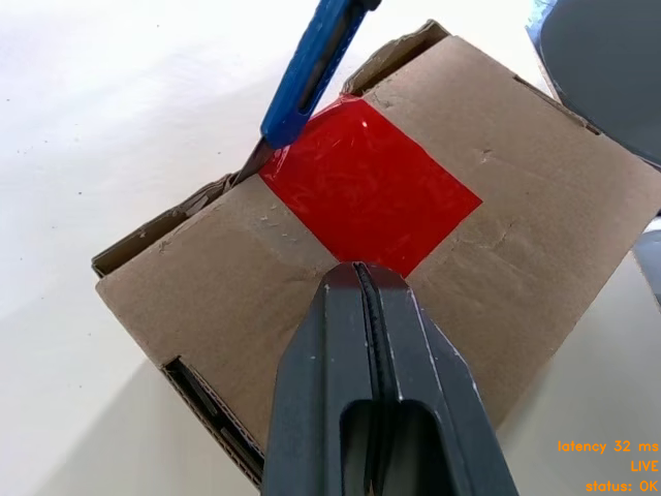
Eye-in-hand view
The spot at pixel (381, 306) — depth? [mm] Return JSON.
{"answer_mm": 76}
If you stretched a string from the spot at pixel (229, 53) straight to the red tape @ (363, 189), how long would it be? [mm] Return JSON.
{"answer_mm": 131}
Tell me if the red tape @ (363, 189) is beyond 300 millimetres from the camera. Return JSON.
{"answer": false}
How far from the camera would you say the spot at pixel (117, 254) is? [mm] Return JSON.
{"answer_mm": 106}
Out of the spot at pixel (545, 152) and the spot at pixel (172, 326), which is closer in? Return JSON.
{"answer": "spot at pixel (172, 326)"}
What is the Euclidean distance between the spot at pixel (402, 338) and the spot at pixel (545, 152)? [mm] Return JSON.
{"answer_mm": 88}
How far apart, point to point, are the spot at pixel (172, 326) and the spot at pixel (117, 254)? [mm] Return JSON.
{"answer_mm": 26}
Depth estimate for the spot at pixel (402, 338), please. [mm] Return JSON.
{"answer_mm": 66}
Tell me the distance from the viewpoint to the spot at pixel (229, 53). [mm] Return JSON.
{"answer_mm": 203}
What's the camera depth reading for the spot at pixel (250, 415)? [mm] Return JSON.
{"answer_mm": 89}
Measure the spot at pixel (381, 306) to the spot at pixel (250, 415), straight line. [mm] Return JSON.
{"answer_mm": 40}
